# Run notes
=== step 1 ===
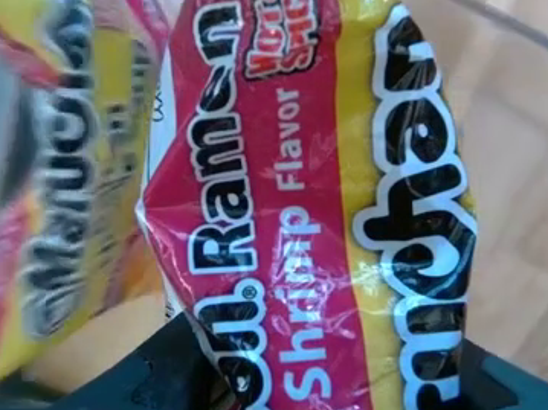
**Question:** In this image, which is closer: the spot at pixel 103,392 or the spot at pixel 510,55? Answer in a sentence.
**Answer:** In the depth comparison of the spot at pixel 103,392 and the spot at pixel 510,55, the closer one is the spot at pixel 103,392.

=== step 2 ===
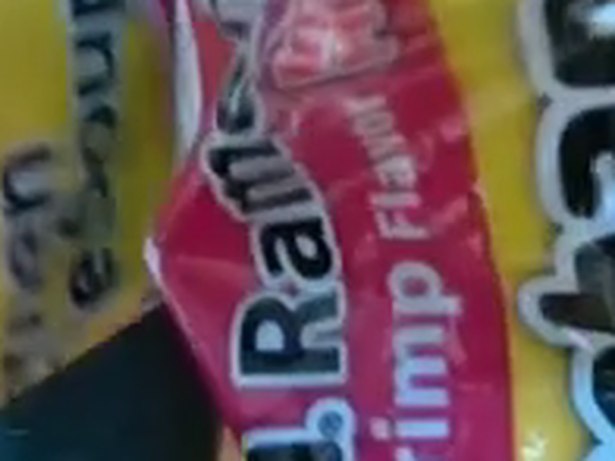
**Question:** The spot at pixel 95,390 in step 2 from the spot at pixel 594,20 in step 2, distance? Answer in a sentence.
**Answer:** Measured point to point, the spot at pixel 95,390 in step 2 and the spot at pixel 594,20 in step 2 are 4.6 centimetres apart.

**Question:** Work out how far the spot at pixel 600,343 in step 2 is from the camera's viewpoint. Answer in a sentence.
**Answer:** The distance between the camera and the spot at pixel 600,343 in step 2 comes out to 7.4 centimetres.

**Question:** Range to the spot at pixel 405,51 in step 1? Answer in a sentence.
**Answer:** The distance from the camera to the spot at pixel 405,51 in step 1 is 7.0 centimetres.

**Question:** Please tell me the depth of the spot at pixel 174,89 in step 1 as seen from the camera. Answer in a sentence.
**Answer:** The camera is separated from the spot at pixel 174,89 in step 1 by 7.6 centimetres.

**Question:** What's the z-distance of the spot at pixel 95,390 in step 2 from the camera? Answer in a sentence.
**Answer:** Seen from the camera, the spot at pixel 95,390 in step 2 lies at a depth of 8.0 centimetres.

